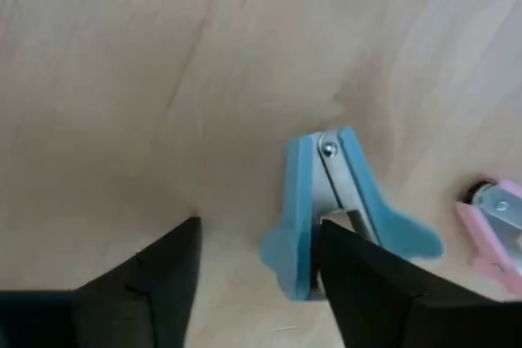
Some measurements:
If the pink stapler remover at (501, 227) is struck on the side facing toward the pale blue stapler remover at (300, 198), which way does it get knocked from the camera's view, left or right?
right
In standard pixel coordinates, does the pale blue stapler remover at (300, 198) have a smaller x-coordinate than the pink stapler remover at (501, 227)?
yes
